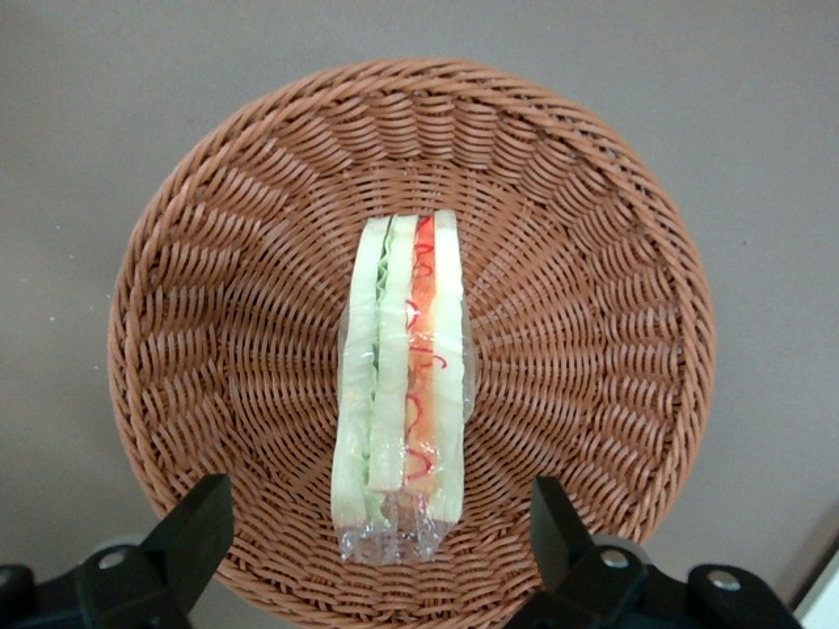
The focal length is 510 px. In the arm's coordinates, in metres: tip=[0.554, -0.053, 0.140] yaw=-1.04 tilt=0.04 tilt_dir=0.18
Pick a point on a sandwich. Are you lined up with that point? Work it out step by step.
Sandwich: at (403, 380)
Spot straight below the gripper: (387, 467)
Gap right in the picture ≈ 0.005 m
Gap up in the picture ≈ 0.025 m
Picture right, in the arm's axes = (cos(yaw), sin(yaw)) = (cos(-1.04), sin(-1.04)) = (0.506, -0.862)
Picture up, in the arm's axes = (-sin(yaw), cos(yaw)) = (0.862, 0.506)
Move = gap right × picture right + gap up × picture up = 0.005 × (0.506, -0.862) + 0.025 × (0.862, 0.506) = (0.024, 0.008) m
Goal = tip + move = (0.554, -0.053) + (0.024, 0.008) = (0.578, -0.045) m
Distance to move = √(0.024² + 0.008²) = 0.025 m
Lined up (within 0.02 m)? 0.025 ≥ 0.02, so no
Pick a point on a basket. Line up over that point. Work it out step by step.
Basket: at (598, 315)
Spot straight below the gripper: (387, 467)
Gap right in the picture ≈ 0.112 m
Gap up in the picture ≈ 0.039 m
Picture right, in the arm's axes = (cos(yaw), sin(yaw)) = (cos(-1.04), sin(-1.04)) = (0.506, -0.862)
Picture up, in the arm's axes = (-sin(yaw), cos(yaw)) = (0.862, 0.506)
Move = gap right × picture right + gap up × picture up = 0.112 × (0.506, -0.862) + 0.039 × (0.862, 0.506) = (0.090, -0.077) m
Goal = tip + move = (0.554, -0.053) + (0.090, -0.077) = (0.644, -0.130) m
Distance to move = √(0.090² + (-0.077)²) = 0.118 m
Lined up before the move (within 0.02 m)? 0.118 ≥ 0.02, so no
